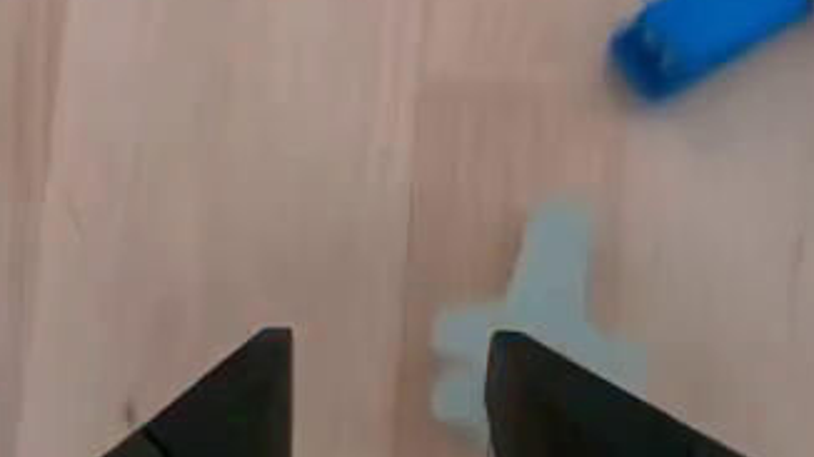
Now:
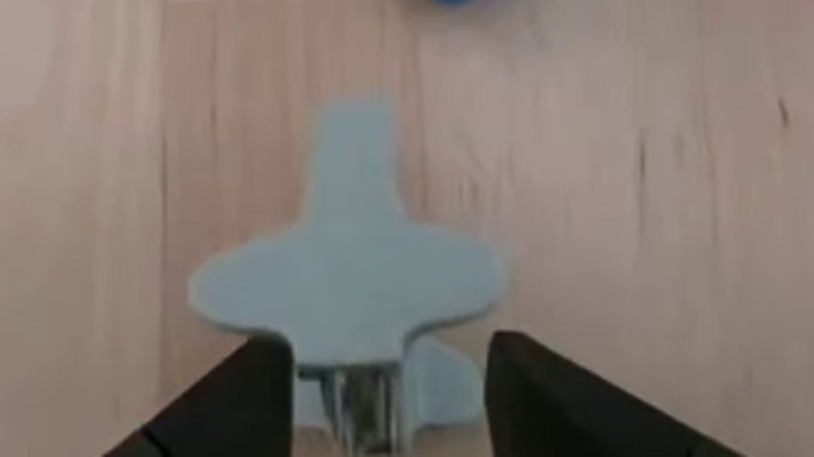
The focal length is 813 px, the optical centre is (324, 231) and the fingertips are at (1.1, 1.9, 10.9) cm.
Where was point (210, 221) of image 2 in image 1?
[444, 274]
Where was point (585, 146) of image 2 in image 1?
[753, 231]
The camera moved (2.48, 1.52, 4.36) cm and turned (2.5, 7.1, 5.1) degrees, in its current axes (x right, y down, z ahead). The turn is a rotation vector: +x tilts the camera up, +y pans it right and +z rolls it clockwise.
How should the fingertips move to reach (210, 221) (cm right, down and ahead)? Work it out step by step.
Match in image 1: (444, 274)
Lens distortion: small
Without the rotation = (444, 274) rotated by (-2.5, -7.1, -5.1) degrees = (348, 303)
Parallax in x = 348 - 210 = 138 px
Pixels from centre = 348 - 324 = 24 px
Depth = (focal length * move right - pixels from centre * move ahead) / parallax = (813 * 2.48 - 24 * 4.36) / 138 = (2016.24 - 104.64) / 138 = 1911.6 / 138 = 13.9 cm
Right of the camera = (x - centre x) * depth / focal length = (210 - 324) * 13.9 / 813 = -1.9 cm
Down from the camera = (y - centre y) * depth / focal length = (221 - 231) * 13.9 / 813 = -0.2 cm
From the fingertips = (right, down, depth) - fingertips = (-1.9, -0.2, 13.9) - (1.1, 1.9, 10.9) = (-3.0, -2.1, 3.0) cm
If I closed now, would that point be between the fingertips? no
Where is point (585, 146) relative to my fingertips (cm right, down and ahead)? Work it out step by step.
Match in image 1: (753, 231)
Lens distortion: small
Without the rotation = (753, 231) rotated by (-2.5, -7.1, -5.1) degrees = (632, 234)
Parallax in y = 234 - 146 = 88 px
Pixels from centre = 234 - 231 = 3 px
Depth = (focal length * move down - pixels from centre * move ahead) / parallax = (813 * 1.52 - 3 * 4.36) / 88 = (1235.76 - 13.08) / 88 = 1222.68 / 88 = 13.9 cm
Right of the camera = (x - centre x) * depth / focal length = (585 - 324) * 13.9 / 813 = 4.5 cm
Down from the camera = (y - centre y) * depth / focal length = (146 - 231) * 13.9 / 813 = -1.5 cm
From the fingertips = (right, down, depth) - fingertips = (4.5, -1.5, 13.9) - (1.1, 1.9, 10.9) = (3.4, -3.4, 3.0) cm
If I closed now, would that point be between the fingertips? no
